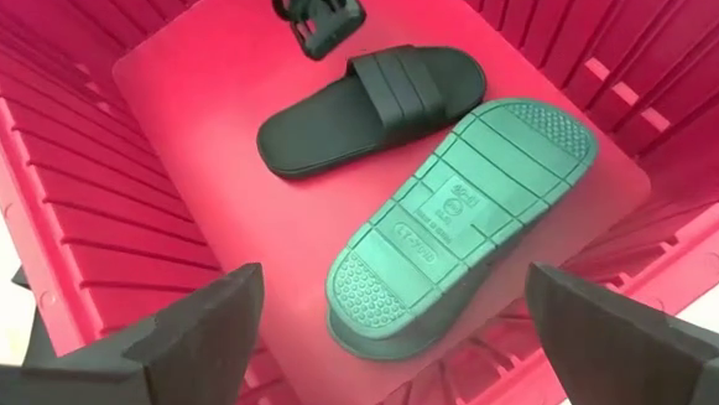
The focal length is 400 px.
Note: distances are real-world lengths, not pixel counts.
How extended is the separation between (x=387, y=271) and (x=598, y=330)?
8.77 inches

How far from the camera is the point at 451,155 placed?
1.059 ft

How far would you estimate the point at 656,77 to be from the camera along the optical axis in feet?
0.982

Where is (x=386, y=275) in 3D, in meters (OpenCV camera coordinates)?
(0.020, 0.054, 0.298)

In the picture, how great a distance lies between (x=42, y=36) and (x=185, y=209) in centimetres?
23.1

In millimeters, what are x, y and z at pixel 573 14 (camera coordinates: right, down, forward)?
(177, -156, 329)

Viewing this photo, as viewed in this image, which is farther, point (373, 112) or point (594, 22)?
point (373, 112)

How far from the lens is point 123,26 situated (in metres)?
0.492

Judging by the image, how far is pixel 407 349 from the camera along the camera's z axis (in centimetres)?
34.4

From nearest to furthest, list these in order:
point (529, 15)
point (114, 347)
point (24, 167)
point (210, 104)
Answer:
point (114, 347) < point (24, 167) < point (529, 15) < point (210, 104)

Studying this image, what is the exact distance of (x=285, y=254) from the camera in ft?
1.355

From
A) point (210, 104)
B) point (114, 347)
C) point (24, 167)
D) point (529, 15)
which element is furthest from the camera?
point (210, 104)

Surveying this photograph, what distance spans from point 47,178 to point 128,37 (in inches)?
12.65

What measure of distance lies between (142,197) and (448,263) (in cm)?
27.8

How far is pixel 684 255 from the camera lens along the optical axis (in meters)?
0.176

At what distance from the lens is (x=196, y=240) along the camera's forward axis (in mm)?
408

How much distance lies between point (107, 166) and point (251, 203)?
139 millimetres

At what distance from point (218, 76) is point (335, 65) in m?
0.147

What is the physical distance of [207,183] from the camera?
17.78 inches

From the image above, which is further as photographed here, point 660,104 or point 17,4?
point 17,4

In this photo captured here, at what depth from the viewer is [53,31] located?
0.435 metres

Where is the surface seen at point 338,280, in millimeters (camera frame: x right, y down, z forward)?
(-16, 59, 306)

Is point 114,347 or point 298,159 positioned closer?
point 114,347
